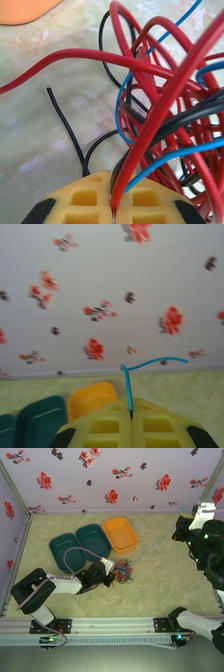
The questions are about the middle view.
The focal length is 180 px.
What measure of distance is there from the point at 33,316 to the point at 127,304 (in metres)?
0.365

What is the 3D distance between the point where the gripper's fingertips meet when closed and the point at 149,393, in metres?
0.622

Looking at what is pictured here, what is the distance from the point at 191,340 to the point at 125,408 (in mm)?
672

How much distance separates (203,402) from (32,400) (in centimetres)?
65.6

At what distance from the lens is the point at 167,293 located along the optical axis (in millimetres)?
591

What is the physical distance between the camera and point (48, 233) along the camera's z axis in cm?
54.6

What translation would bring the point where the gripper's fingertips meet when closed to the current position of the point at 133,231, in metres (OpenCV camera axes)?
(0.050, -0.331, 0.415)

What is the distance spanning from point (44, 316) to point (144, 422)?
0.707 meters

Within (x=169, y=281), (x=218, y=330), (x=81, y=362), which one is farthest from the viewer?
(x=81, y=362)

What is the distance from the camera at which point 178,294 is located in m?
0.586

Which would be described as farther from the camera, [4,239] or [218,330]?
[218,330]

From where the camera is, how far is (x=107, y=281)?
1.969ft

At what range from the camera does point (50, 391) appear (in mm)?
785

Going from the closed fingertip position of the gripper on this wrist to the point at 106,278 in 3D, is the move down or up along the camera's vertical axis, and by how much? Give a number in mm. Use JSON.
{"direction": "up", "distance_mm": 224}

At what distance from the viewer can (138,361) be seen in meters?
0.776

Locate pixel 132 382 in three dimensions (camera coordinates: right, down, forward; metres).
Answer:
(0.083, 0.187, 0.735)

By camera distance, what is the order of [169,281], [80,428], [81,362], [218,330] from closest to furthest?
1. [80,428]
2. [169,281]
3. [218,330]
4. [81,362]

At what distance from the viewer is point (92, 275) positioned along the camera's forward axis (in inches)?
23.51

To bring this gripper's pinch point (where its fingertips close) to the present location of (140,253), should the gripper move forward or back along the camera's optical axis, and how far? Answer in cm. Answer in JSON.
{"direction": "forward", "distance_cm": 44.3}

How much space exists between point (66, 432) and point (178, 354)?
72.4 cm

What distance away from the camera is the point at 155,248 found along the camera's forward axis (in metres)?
0.520

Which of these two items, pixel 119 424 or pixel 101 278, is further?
pixel 101 278

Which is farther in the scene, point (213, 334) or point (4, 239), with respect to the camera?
point (213, 334)

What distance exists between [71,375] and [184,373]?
501mm

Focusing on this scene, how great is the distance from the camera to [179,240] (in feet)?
1.633

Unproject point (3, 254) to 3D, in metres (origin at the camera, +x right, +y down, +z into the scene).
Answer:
(-0.341, -0.258, 0.603)

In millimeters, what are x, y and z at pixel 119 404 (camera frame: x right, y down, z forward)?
(3, 32, 83)
